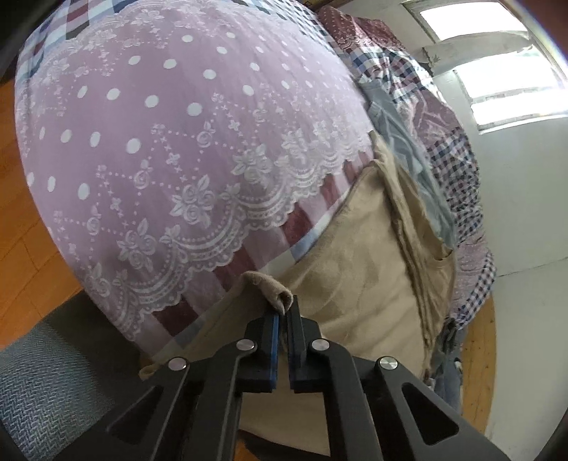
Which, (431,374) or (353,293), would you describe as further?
(431,374)

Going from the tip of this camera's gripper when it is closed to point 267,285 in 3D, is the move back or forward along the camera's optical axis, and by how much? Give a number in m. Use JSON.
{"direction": "back", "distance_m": 0.021}

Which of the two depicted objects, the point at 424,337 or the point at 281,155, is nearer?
the point at 281,155

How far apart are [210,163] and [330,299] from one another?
124mm

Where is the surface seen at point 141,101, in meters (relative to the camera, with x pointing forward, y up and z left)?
(0.089, 0.086, 0.082)

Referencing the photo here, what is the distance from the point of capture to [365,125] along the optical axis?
345mm

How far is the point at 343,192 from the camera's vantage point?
0.596ft

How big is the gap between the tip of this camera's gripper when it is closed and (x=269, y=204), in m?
0.06

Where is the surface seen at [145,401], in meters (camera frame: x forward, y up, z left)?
(0.049, -0.052, 0.045)

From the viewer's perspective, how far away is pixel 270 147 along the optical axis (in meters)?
0.13

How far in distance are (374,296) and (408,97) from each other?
2.533 feet

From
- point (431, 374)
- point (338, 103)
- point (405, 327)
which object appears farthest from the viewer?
point (431, 374)

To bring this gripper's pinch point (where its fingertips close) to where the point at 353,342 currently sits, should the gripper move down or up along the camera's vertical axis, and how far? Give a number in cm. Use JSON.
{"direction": "down", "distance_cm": 5.1}

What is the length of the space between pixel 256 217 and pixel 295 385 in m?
0.09

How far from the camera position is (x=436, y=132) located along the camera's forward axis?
2.026 ft

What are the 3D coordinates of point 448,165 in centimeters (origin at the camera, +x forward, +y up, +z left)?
(66.3, 33.7, -70.4)

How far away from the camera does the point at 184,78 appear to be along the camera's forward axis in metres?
0.10

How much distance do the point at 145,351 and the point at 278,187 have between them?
13.7 cm

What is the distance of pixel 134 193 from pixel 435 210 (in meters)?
0.62

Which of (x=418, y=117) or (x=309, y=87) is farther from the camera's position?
(x=418, y=117)

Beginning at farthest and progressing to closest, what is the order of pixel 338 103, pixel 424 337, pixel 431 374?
pixel 431 374 > pixel 424 337 > pixel 338 103

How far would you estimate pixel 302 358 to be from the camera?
0.07 m

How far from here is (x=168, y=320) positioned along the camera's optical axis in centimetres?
11.3

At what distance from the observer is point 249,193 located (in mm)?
125

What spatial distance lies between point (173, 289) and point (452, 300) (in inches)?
44.75

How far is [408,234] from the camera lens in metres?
0.26

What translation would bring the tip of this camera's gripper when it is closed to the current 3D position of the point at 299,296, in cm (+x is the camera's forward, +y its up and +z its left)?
(1.4, 0.1, -1.3)
